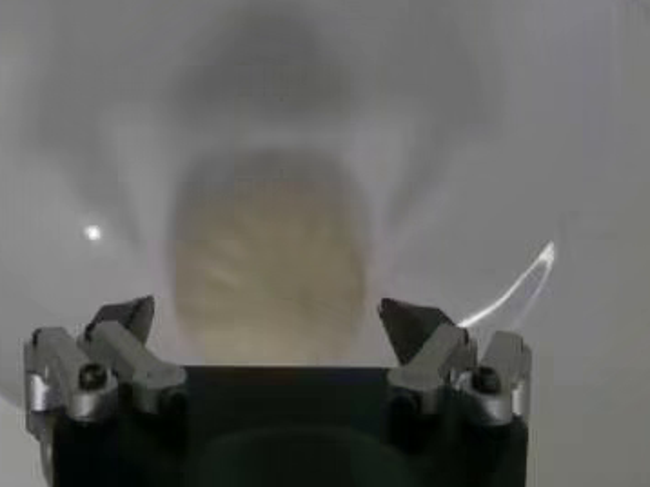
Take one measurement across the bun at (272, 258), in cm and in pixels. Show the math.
Actual size ≈ 8.7 cm
Edge pixels: (173, 258), (365, 258)
Apparent size = 365 - 173 = 192 px
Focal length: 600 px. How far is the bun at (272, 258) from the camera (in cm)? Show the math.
Depth = focal length * actual size / apparent size = 600 * 8.7 / 192 = 27.2 cm
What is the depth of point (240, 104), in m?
0.259
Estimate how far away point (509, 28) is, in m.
0.265
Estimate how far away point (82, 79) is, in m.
0.249
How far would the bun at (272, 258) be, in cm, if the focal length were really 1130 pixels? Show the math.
Depth = focal length * actual size / apparent size = 1130 * 8.7 / 192 = 51.2 cm
